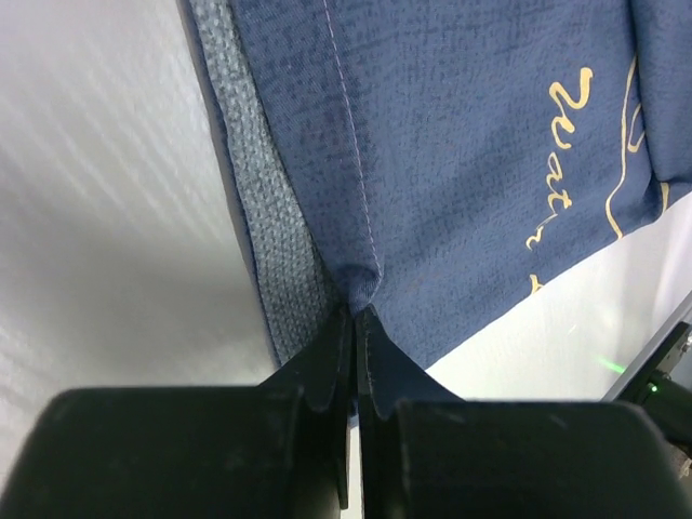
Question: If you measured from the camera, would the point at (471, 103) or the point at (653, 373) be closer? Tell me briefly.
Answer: The point at (471, 103) sits closer.

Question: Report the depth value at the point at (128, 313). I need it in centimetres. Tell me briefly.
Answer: That's 9.9 cm.

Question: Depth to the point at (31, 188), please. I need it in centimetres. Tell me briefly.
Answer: 7.8 cm, roughly.

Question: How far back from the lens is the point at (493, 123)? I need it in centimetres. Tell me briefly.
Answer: Looks like 15.6 cm.

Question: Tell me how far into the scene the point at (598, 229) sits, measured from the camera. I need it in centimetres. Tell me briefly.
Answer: Maybe 23.4 cm.

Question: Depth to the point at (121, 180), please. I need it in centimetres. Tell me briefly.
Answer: It's 8.7 cm away.

